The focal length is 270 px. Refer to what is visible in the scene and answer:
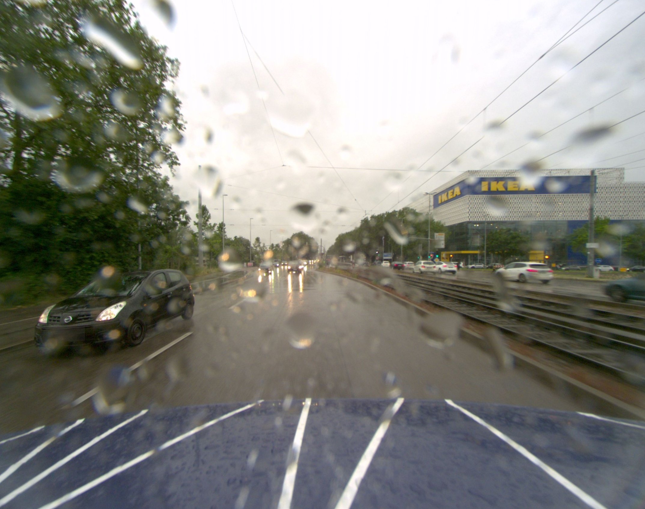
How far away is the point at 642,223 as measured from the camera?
7947 centimetres

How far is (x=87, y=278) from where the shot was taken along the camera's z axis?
38.9 feet

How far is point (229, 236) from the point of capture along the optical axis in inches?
1822

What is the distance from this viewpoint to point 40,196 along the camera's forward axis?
33.6 ft

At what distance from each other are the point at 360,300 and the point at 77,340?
8.87 m

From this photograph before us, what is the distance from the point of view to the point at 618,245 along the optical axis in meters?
74.7

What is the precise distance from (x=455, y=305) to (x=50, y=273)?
56.1 feet

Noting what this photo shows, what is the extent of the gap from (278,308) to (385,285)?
13.6m

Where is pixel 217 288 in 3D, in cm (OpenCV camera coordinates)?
(-692, 222, 1752)

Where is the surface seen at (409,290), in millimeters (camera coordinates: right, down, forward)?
(5529, 2311, 17752)

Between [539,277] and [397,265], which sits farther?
[397,265]

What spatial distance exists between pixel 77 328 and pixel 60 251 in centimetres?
877

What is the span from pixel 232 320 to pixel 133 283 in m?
2.67

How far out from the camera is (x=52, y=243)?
9857 mm

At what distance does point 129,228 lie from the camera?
12489mm

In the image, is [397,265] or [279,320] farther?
[397,265]

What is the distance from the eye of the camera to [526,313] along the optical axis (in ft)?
32.6

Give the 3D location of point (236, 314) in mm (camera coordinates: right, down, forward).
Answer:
(-2753, 1904, 8466)

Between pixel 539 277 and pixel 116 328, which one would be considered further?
pixel 539 277

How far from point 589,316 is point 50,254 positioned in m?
19.5

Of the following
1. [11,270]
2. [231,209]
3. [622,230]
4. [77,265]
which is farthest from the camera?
[622,230]

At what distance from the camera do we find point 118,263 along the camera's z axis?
14.2 metres

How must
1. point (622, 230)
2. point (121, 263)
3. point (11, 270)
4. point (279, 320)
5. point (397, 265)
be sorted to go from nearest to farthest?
point (279, 320), point (11, 270), point (121, 263), point (397, 265), point (622, 230)
